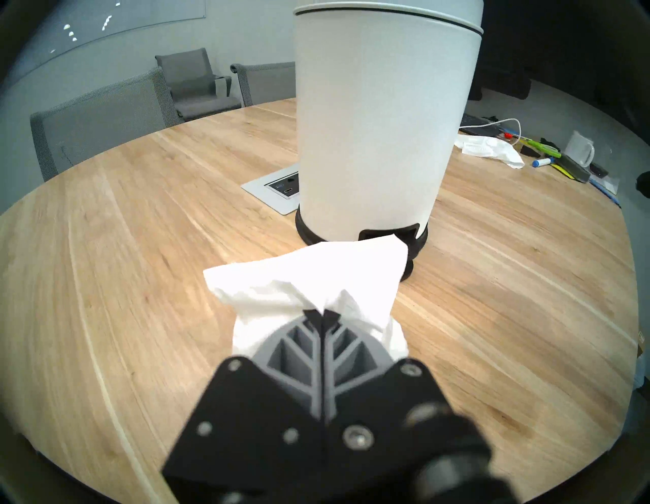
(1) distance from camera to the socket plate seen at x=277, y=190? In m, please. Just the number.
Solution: 0.403
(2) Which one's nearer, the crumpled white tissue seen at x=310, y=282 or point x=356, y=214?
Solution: crumpled white tissue seen at x=310, y=282
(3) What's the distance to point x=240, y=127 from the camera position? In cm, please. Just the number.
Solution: 64.8
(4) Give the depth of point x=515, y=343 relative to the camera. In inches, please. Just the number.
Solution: 8.5
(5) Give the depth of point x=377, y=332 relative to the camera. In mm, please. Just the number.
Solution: 120
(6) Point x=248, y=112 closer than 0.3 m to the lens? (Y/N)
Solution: N
